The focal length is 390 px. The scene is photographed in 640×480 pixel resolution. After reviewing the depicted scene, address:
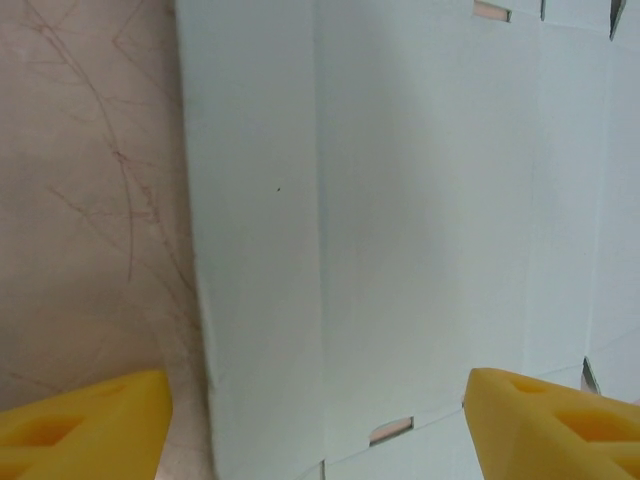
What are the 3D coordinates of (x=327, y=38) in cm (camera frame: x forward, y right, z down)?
(10.8, 0.4, -5.6)

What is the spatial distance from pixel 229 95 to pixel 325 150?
3.0cm

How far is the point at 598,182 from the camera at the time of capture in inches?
7.30

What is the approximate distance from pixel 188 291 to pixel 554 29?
0.171 m

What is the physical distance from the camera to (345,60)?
112mm

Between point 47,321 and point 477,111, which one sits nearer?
point 47,321

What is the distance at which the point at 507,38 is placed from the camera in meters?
0.144

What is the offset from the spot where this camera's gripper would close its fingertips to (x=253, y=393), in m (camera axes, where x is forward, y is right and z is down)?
(0.017, -0.018, 0.008)

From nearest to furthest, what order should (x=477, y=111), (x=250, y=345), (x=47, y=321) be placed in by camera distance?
(x=47, y=321)
(x=250, y=345)
(x=477, y=111)

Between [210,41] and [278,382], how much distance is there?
3.63 inches

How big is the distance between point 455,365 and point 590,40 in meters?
0.151

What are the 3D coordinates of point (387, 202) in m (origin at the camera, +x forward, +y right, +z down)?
(0.125, 0.023, -0.012)

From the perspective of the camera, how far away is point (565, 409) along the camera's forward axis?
70 mm

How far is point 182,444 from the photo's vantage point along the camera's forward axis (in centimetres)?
10.2

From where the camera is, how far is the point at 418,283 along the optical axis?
13.6 cm

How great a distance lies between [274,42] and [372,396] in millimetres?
112

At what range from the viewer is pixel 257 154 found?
0.337 feet

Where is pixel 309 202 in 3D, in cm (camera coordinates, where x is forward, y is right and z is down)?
(11.2, -0.1, -1.1)

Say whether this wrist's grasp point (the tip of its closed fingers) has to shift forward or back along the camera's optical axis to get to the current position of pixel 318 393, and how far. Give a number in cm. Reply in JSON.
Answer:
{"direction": "forward", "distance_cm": 2.8}

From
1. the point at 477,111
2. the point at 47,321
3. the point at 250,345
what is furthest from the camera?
the point at 477,111

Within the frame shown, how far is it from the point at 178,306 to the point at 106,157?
0.038 meters

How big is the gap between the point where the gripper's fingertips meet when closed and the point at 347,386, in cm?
3.6

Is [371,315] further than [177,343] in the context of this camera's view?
Yes

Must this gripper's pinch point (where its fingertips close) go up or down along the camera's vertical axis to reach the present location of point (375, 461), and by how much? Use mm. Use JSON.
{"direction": "down", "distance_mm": 42}

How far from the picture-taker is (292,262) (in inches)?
4.38

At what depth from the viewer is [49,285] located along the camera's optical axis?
8.3cm
